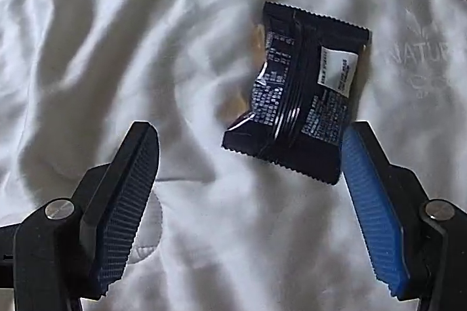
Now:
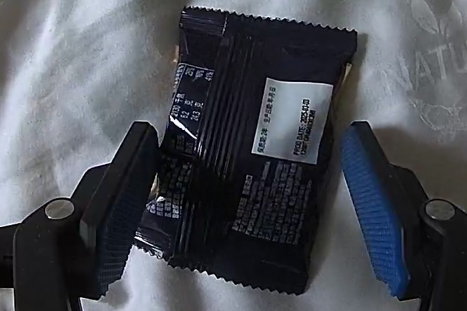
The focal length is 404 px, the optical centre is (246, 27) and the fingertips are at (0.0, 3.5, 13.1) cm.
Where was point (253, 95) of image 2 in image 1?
[311, 52]
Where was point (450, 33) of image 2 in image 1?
[428, 36]
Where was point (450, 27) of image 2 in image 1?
[429, 33]
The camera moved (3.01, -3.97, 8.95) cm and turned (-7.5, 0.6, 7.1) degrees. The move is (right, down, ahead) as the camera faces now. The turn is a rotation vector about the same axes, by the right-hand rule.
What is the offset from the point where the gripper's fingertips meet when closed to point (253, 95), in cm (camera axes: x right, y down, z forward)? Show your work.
Same point in image 1: (311, 52)
Lens distortion: small
Without the rotation = (311, 52) rotated by (7.5, -0.6, -7.1) degrees = (306, -9)
Disparity in y = -9 - 95 = -104 px
Pixels from centre = -9 - 27 = -36 px
Depth = (focal length * move down - pixels from centre * move ahead) / disparity = (404 * (-3.97) - (-36) * 8.95) / (-104) = (-1603.88 - (-322.2)) / (-104) = -1281.68 / (-104) = 12.3 cm
Right of the camera = (x - centre x) * depth / focal length = (253 - 246) * 12.3 / 404 = 0.2 cm
Down from the camera = (y - centre y) * depth / focal length = (95 - 27) * 12.3 / 404 = 2.1 cm
From the fingertips = (right, down, depth) - fingertips = (0.2, 2.1, 12.3) - (0.0, 3.5, 13.1) = (0.2, -1.4, -0.8) cm
Between the fingers? maybe
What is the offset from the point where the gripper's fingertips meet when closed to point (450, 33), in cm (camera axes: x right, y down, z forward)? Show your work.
Same point in image 1: (428, 36)
Lens distortion: significant, but it mostly cancels in the depth
Without the rotation = (428, 36) rotated by (7.5, -0.6, -7.1) degrees = (421, -39)
Disparity in y = -39 - 33 = -72 px
Pixels from centre = -39 - 27 = -66 px
Depth = (focal length * move down - pixels from centre * move ahead) / disparity = (404 * (-3.97) - (-66) * 8.95) / (-72) = (-1603.88 - (-590.7)) / (-72) = -1013.18 / (-72) = 14.1 cm
Right of the camera: about 7.9 cm
Down from the camera: about 0.2 cm
From the fingertips = (right, down, depth) - fingertips = (7.9, 0.2, 14.1) - (0.0, 3.5, 13.1) = (7.9, -3.3, 1.0) cm
Between the fingers? no
